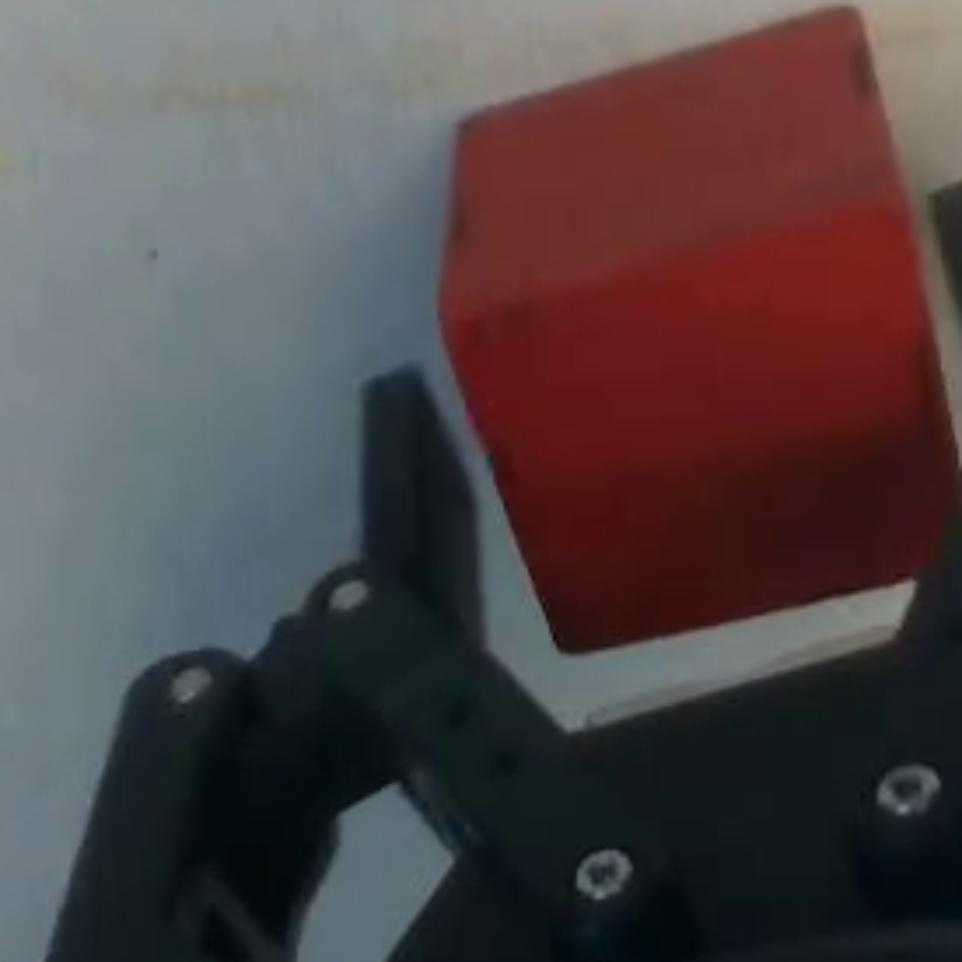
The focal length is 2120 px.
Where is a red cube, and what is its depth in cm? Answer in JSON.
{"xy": [690, 334], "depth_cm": 21.6}
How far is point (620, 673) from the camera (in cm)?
31.2
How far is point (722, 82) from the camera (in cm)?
24.0
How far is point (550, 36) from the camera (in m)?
0.252
